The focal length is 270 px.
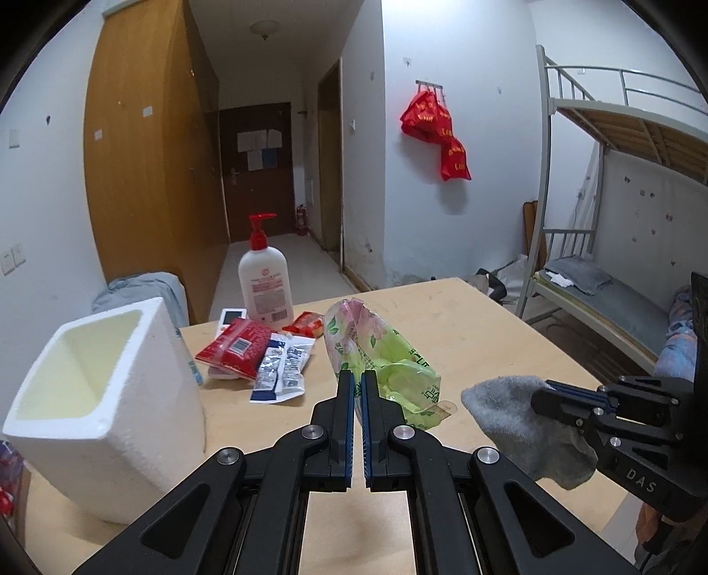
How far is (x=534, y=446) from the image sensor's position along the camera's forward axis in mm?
138

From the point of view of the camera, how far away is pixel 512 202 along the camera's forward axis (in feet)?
6.146

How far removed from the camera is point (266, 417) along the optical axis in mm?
303

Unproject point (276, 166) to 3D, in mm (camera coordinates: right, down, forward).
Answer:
(-1142, -2046, 3438)

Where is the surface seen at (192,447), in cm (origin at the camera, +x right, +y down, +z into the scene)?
(-16.2, 13.8, 21.0)

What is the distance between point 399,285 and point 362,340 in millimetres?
1761

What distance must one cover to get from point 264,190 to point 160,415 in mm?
4007

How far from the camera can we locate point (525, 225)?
6.615 feet

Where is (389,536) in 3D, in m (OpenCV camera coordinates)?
(0.030, 0.203, 0.178)

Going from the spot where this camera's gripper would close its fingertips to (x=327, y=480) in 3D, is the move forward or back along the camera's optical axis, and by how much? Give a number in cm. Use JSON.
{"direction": "back", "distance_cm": 6.4}

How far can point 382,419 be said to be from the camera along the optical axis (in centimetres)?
8.9

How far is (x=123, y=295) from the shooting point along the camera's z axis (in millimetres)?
1115

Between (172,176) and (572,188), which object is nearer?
(172,176)

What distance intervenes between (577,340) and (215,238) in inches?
133.56

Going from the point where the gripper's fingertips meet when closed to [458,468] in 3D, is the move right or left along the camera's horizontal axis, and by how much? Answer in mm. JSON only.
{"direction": "right", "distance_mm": 31}

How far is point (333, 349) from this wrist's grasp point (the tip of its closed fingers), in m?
0.019

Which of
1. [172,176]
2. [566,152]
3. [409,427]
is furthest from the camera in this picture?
[566,152]

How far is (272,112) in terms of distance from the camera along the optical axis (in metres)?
3.010

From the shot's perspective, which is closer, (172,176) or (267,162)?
(172,176)

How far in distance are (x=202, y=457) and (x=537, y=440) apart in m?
0.306

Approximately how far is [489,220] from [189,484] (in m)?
2.235

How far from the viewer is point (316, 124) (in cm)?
254.3

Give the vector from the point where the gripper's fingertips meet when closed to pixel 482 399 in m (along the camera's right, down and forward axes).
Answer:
(0.088, 0.028, 0.036)

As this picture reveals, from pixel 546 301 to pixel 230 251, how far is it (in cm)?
365.3

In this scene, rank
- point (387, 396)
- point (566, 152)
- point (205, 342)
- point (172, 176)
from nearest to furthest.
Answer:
1. point (387, 396)
2. point (205, 342)
3. point (172, 176)
4. point (566, 152)

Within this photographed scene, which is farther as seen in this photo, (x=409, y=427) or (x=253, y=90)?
(x=253, y=90)

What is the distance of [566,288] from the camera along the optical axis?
3.849 feet
